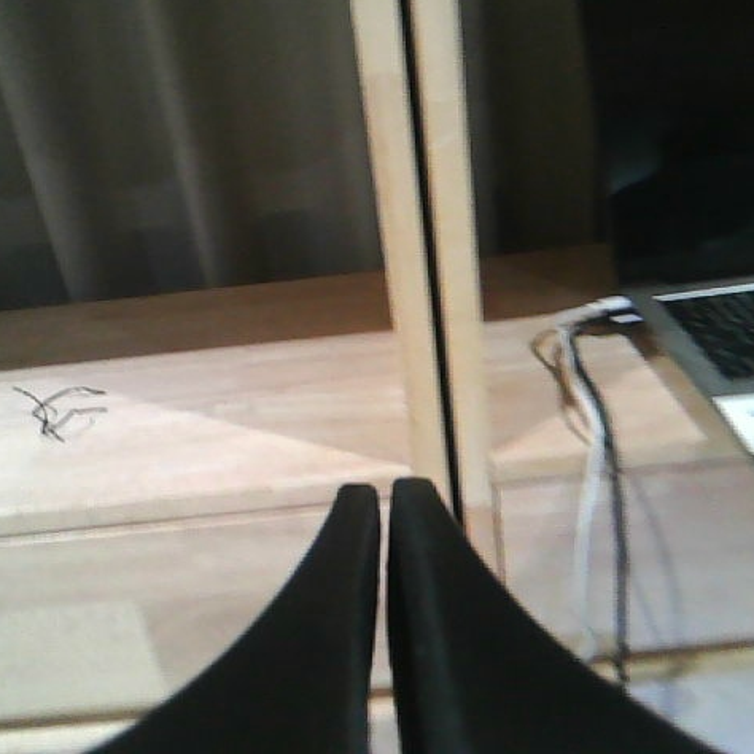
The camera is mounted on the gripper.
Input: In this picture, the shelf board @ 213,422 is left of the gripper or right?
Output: Left.
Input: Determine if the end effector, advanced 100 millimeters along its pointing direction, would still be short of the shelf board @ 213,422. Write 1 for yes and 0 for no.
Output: 1
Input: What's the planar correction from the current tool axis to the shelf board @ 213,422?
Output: 99 millimeters to the left and 154 millimeters down.
